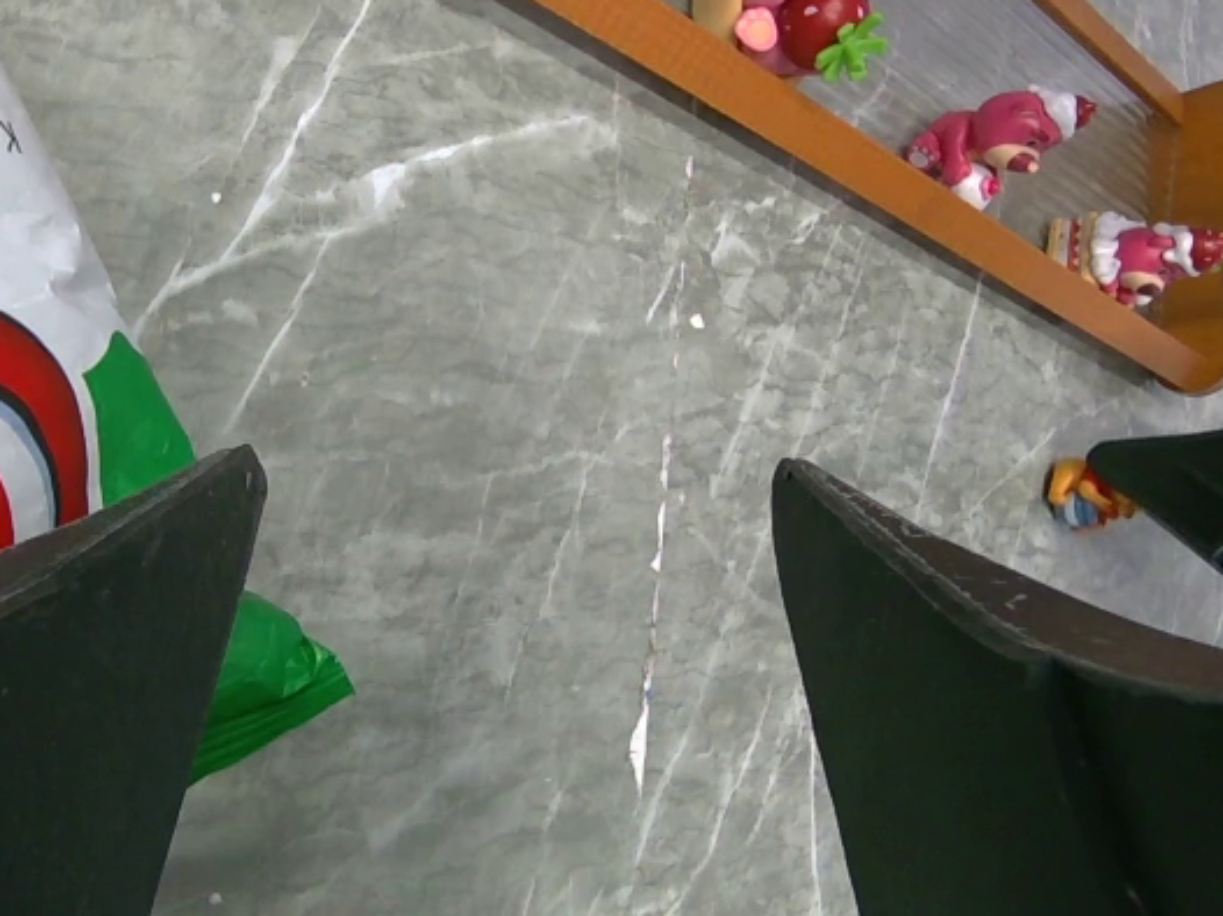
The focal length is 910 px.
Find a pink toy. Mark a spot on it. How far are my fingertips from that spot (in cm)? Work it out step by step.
Where the fingertips would meet: at (511, 474), depth ~ 14.9 cm
Pink toy: at (966, 149), depth ~ 38.6 cm
Ahead = object depth - fingertip depth = 38.6 - 14.9 = 23.7 cm
Right of the fingertips ~ 18.4 cm
Down from the fingertips ~ -11.0 cm
Straight-line distance = sqrt(ahead**2 + right**2 + down**2) = sqrt(23.7**2 + 18.4**2 + (-11.0)**2) = 32.0 cm
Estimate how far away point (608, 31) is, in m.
0.285
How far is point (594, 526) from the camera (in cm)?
28.1
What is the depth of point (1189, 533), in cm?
37.1
